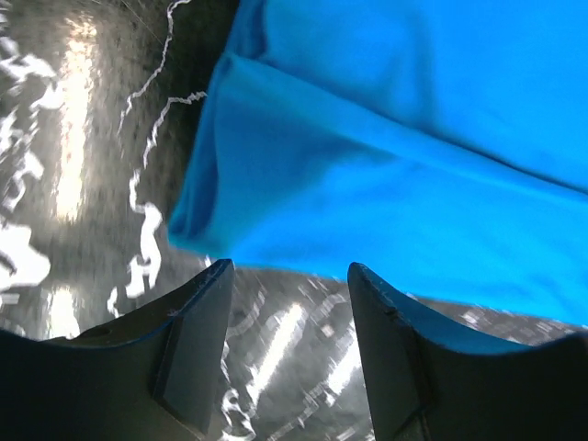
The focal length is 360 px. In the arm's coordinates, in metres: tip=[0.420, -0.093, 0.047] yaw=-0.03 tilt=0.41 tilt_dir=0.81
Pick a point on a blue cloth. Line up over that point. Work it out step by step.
Blue cloth: pixel (402, 138)
Spot straight below the gripper: (276, 236)
Error right in the picture ≈ 0.057 m
Error up in the picture ≈ 0.045 m
Picture right, in the arm's axes = (cos(yaw), sin(yaw)) = (cos(-0.03), sin(-0.03)) = (1.000, -0.030)
Picture up, in the arm's axes = (-sin(yaw), cos(yaw)) = (0.030, 1.000)
Move = error right * picture right + error up * picture up = 0.057 * (1.000, -0.030) + 0.045 * (0.030, 1.000) = (0.058, 0.043) m
New position = tip + move = (0.420, -0.093) + (0.058, 0.043) = (0.478, -0.050) m
Distance to move = sqrt(0.058^2 + 0.043^2) = 0.072 m
Lined up already (within 0.02 m)? 0.072 >= 0.02, so no
